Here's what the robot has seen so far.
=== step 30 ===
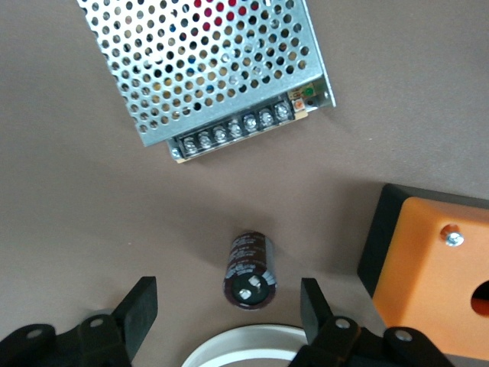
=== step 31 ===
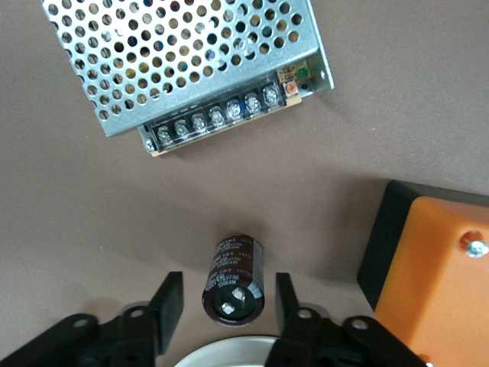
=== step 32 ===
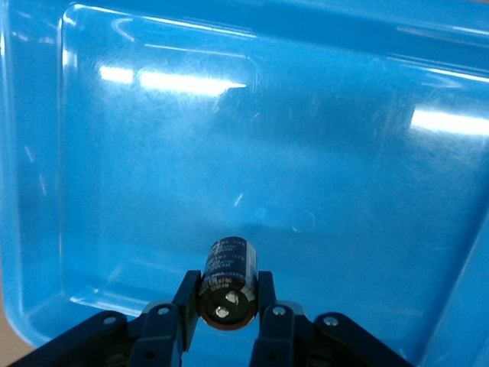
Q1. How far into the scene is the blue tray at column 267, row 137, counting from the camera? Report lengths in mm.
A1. Roughly 186 millimetres.

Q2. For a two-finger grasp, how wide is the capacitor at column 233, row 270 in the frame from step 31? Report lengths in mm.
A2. Roughly 27 millimetres.

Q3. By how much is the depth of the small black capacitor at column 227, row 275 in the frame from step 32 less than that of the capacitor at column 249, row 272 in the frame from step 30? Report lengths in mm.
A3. 24 millimetres.

